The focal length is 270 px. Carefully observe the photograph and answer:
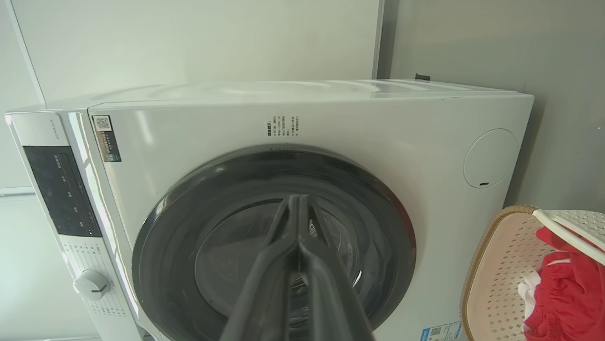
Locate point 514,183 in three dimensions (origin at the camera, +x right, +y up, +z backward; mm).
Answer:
(431, -26, -537)

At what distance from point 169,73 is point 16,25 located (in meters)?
0.476

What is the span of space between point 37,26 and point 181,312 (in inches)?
40.86

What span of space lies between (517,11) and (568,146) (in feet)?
0.957

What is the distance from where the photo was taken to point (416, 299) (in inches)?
22.71

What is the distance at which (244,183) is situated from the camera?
421 millimetres

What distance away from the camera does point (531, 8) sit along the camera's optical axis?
50.6 centimetres

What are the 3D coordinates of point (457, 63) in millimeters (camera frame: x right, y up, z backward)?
(403, 277, -719)

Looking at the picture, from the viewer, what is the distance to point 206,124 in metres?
0.396

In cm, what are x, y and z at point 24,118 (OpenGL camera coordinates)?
(-43.5, 8.1, -43.1)

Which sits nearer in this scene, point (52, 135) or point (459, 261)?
point (52, 135)

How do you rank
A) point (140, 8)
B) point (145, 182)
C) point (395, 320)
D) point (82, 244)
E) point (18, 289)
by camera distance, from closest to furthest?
point (145, 182), point (82, 244), point (395, 320), point (140, 8), point (18, 289)

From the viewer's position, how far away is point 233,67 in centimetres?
102.0

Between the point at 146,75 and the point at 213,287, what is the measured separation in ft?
2.703

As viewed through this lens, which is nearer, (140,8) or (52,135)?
(52,135)

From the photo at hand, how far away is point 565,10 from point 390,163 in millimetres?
383

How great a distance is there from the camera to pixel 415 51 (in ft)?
3.057

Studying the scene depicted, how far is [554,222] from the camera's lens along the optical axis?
11.43 inches

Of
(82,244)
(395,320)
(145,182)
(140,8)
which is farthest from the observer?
(140,8)

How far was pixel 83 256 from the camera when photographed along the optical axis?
1.657ft

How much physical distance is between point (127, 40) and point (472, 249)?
46.23 inches

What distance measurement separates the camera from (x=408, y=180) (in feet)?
1.548
